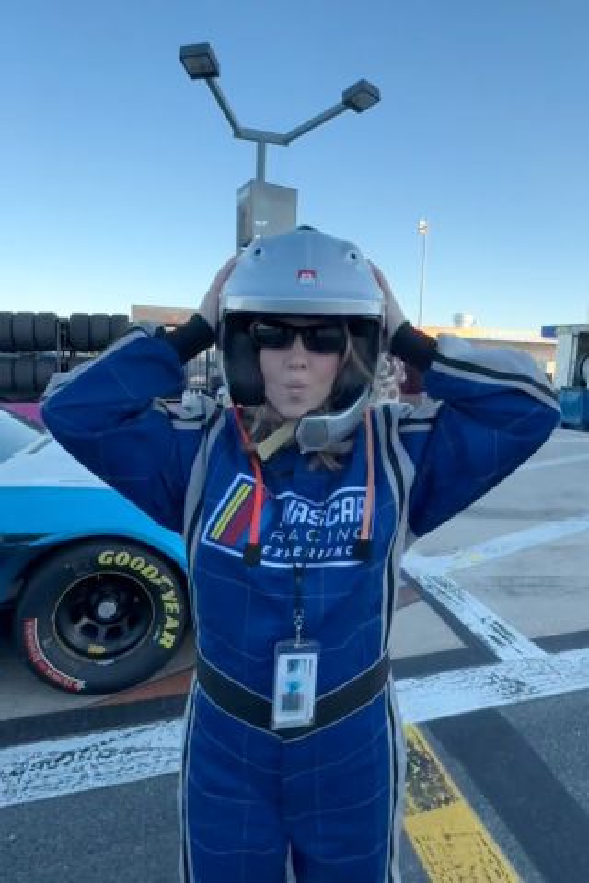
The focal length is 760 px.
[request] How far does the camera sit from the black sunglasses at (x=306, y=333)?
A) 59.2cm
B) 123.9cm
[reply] B
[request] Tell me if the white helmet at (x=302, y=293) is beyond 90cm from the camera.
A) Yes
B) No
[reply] A
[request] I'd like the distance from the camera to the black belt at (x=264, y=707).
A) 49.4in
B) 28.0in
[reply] A
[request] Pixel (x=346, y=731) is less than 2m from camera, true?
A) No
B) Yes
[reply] B
